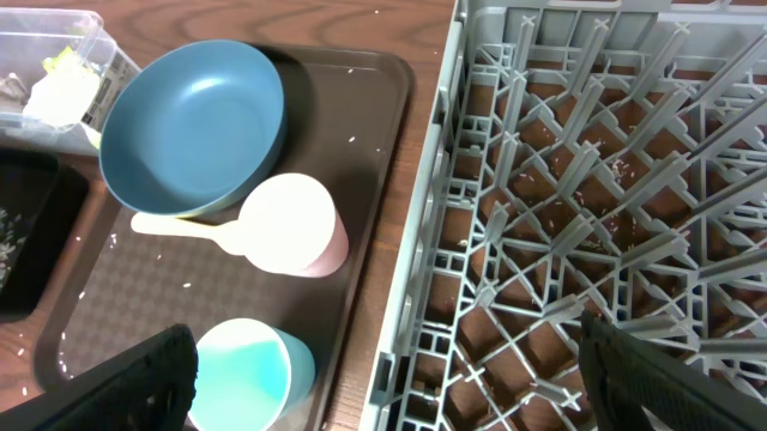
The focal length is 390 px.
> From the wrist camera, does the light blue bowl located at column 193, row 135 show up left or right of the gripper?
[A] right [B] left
[B]
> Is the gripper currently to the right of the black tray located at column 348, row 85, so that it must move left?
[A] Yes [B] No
[A]
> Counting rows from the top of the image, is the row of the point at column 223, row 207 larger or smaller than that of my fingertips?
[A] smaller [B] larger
[A]
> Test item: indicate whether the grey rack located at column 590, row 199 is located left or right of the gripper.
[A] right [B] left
[A]
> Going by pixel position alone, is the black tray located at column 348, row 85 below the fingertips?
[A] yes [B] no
[B]
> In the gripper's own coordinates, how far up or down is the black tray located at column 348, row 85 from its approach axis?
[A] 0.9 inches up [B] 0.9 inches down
[A]
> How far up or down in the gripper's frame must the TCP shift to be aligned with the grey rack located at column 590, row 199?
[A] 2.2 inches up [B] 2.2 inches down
[B]
